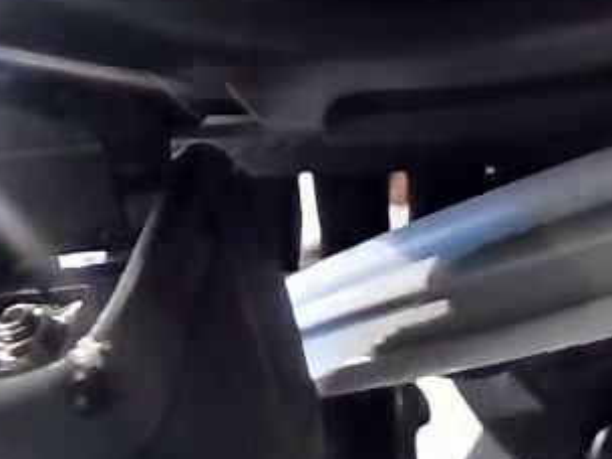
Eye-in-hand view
Q: Estimate the distance from the camera to the spot at pixel 254,202.
Options: 7.2 cm | 4.6 cm
A: 7.2 cm
Q: How far off is the spot at pixel 222,212 from whoever took this picture?
Options: 9.9 cm | 6.7 cm
A: 6.7 cm
Q: What's the depth of the spot at pixel 610,149 in this frame?
Options: 13.9 cm | 7.2 cm
A: 7.2 cm
